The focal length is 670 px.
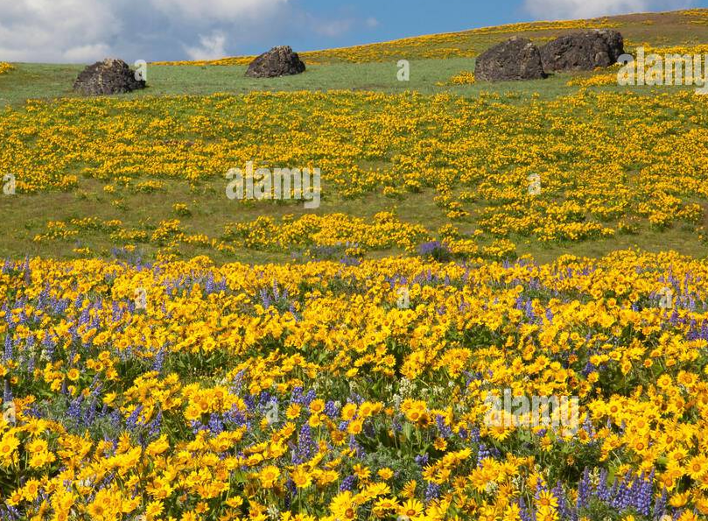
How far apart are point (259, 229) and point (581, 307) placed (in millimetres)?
18227

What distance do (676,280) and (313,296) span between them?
221 inches

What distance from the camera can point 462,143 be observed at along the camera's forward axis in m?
36.0

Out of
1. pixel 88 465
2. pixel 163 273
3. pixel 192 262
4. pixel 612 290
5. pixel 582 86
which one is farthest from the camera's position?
pixel 582 86

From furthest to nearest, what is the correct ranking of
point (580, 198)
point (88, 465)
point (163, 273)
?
1. point (580, 198)
2. point (163, 273)
3. point (88, 465)

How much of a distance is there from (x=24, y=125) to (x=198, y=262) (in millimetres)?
26780

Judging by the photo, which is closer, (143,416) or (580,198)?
(143,416)

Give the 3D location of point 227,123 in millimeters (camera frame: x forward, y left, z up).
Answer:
(39528, 7592, 8283)

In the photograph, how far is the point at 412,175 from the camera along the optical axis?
31359 millimetres

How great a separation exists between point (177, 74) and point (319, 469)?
58475 mm

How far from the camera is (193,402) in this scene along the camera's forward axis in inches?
207

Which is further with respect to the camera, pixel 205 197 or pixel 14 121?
pixel 14 121

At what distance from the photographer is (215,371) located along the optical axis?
23.3ft

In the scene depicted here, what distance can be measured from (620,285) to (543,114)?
3279cm

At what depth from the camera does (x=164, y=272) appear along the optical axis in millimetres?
12573

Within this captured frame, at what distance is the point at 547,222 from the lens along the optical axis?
83.8 ft

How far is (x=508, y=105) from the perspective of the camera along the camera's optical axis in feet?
141

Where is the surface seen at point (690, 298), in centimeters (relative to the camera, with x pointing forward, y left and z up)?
(940, -434, -47)

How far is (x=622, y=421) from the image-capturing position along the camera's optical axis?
16.4 feet

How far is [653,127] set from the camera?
122ft

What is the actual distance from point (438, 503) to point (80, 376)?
3677 mm

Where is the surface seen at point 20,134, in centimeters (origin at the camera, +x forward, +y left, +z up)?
(3670, 1931, 729)

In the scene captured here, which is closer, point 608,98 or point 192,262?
point 192,262
